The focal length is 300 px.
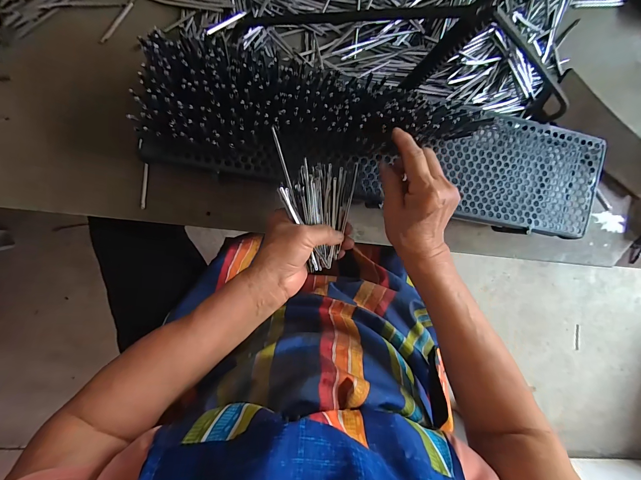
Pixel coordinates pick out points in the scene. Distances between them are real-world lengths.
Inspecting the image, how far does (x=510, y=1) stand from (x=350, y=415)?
58.0cm

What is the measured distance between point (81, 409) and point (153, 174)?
293 mm

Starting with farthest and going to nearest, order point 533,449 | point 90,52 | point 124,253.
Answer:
point 124,253
point 90,52
point 533,449

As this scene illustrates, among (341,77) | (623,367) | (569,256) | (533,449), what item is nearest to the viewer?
(533,449)

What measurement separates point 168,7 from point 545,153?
557 millimetres

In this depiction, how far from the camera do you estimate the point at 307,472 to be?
0.577 ft

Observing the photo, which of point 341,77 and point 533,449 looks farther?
point 341,77

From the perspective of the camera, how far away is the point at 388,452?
0.704 feet

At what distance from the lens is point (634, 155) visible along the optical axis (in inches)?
19.58

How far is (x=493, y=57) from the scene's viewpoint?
459 millimetres

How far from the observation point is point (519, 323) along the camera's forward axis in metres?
1.11

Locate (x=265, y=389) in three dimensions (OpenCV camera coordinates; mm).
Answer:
(-52, 140, 282)

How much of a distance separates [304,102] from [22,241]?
994mm

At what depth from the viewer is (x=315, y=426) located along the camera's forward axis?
7.82 inches

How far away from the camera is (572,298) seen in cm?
114.4

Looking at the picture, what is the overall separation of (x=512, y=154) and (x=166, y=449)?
50.4 cm

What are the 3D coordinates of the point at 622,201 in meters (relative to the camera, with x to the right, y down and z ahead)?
(0.526, -0.067, 0.524)

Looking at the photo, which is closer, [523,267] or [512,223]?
[512,223]

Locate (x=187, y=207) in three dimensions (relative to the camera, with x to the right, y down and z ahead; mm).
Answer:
(-194, -47, 440)

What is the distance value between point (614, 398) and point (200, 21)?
1788 mm

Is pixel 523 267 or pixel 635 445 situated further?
pixel 635 445

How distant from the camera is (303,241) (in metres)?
0.31

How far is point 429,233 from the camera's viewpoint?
12.55 inches
